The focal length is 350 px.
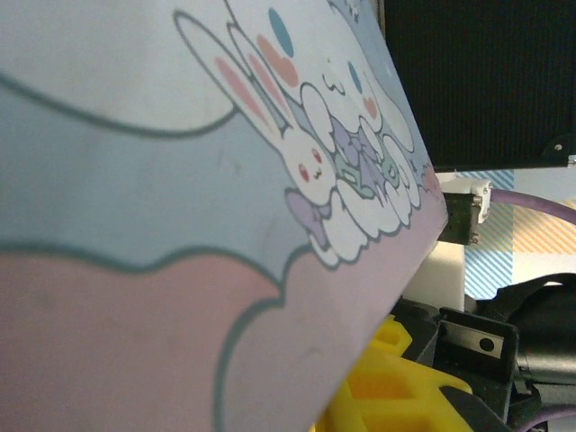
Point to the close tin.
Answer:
(180, 180)

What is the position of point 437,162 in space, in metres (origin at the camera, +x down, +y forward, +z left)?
(-0.070, 0.451, -0.199)

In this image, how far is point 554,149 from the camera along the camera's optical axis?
38.4cm

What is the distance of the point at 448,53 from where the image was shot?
0.41m

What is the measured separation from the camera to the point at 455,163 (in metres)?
0.44

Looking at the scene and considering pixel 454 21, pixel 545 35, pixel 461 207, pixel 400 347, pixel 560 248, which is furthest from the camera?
pixel 560 248

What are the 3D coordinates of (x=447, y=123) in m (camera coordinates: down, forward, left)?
(-0.115, 0.433, -0.203)

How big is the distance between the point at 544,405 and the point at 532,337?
0.05m

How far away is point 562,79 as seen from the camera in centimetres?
36.8

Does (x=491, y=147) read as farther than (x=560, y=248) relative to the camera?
No

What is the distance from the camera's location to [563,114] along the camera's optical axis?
374 millimetres

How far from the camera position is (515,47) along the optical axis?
0.38 meters

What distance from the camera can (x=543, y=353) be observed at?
20.0cm

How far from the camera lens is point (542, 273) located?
1.915 ft

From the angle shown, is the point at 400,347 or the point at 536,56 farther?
the point at 536,56

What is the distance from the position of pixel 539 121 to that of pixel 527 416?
31.2 cm

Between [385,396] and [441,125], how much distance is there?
0.43m
